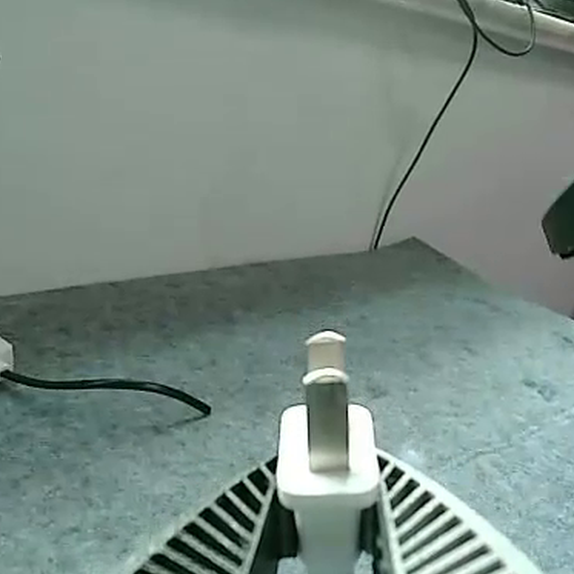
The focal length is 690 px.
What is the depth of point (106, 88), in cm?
49.3
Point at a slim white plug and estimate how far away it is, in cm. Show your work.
Position in the image: (327, 450)
Edge pixels: (277, 487), (377, 487)
Apparent size = 377 − 277 = 100 px
Physical size ≈ 1.6 cm
Distance = focal length × physical size ÷ apparent size = 690 × 1.6 ÷ 100 = 11.0 cm
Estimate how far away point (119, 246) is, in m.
0.557
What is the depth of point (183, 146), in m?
0.557
